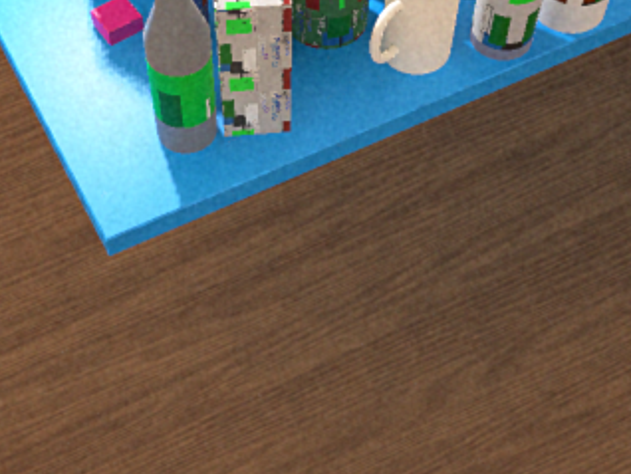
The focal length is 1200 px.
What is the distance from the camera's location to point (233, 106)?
1.13m

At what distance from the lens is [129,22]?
47.90 inches

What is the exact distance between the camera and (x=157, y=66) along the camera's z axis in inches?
41.46

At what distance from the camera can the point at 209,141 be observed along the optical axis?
3.796 ft

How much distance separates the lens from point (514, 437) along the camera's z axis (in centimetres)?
198.7

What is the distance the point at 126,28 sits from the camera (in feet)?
4.00

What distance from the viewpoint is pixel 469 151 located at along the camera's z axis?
2298 mm

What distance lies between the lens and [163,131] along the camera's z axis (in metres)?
1.14

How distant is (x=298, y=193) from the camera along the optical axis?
7.341ft
